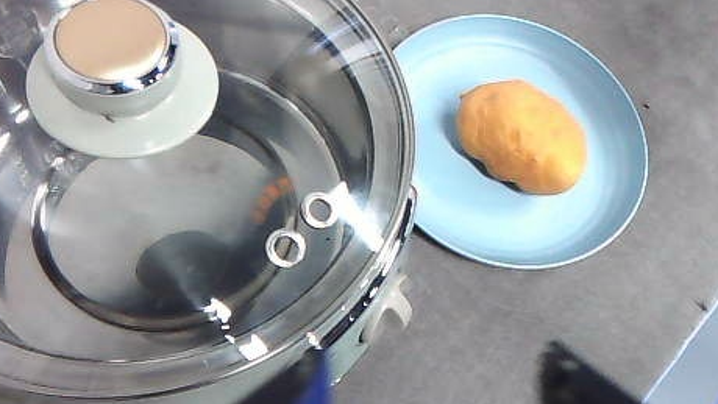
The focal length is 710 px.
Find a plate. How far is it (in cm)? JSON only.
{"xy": [614, 145], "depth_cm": 51.8}
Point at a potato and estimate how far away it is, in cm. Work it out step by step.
Position in the image: (520, 134)
Opposite edges: (460, 99), (582, 172)
Apparent size = sqrt((582 - 460)**2 + (172 - 99)**2) = 142 px
Physical size ~ 9.4 cm
Distance from the camera = focal length * physical size / apparent size = 710 * 9.4 / 142 = 47.0 cm
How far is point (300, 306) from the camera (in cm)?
29.7
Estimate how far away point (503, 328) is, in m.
0.452
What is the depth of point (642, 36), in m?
0.581
